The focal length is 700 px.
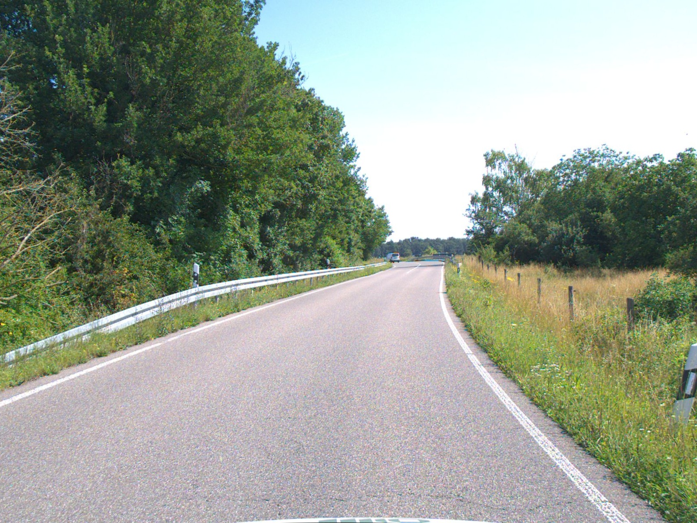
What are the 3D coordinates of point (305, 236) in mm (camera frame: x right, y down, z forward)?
(-2717, -1538, 44145)

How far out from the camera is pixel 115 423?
6.31m

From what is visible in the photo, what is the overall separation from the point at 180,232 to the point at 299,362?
494 inches

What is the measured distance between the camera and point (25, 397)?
749cm

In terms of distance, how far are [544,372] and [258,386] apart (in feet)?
11.3

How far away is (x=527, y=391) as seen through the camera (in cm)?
819

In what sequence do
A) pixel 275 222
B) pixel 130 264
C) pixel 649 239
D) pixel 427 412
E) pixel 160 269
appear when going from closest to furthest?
pixel 427 412 → pixel 130 264 → pixel 160 269 → pixel 275 222 → pixel 649 239

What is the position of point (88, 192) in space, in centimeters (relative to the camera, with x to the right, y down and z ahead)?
(-758, -192, 2036)

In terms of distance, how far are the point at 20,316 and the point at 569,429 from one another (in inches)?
398

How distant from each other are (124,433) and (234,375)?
2.80 meters

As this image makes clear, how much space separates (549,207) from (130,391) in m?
75.2

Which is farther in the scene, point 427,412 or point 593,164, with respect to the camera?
point 593,164

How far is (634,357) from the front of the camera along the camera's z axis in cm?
997

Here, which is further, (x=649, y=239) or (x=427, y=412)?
(x=649, y=239)

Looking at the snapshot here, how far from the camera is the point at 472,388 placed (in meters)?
8.37

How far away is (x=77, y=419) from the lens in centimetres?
645

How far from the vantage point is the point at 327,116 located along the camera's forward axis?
147 ft

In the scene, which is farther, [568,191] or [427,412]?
[568,191]

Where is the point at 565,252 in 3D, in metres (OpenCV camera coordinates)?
(20.77, -0.85, 67.60)

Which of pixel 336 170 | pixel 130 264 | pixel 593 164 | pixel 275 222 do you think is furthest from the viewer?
pixel 593 164

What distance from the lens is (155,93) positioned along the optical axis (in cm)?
2072

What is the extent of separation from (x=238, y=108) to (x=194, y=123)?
151cm

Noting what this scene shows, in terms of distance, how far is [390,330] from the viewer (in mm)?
14533
